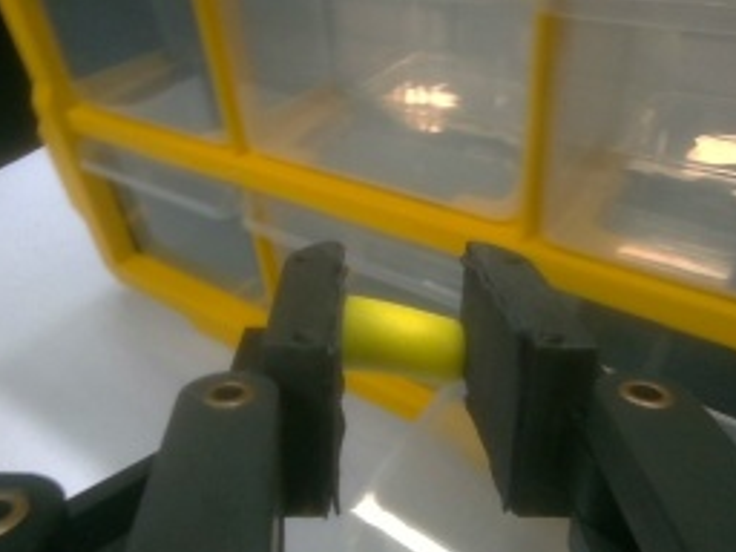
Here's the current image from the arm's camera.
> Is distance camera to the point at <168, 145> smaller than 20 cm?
no
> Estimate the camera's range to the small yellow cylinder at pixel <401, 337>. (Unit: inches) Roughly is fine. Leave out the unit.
4
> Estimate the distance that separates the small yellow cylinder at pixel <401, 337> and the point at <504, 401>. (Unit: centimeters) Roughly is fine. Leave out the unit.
2
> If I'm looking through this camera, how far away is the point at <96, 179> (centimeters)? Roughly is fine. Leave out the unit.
33
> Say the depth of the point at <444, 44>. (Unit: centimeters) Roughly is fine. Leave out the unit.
17
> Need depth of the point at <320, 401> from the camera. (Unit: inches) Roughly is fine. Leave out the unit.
3
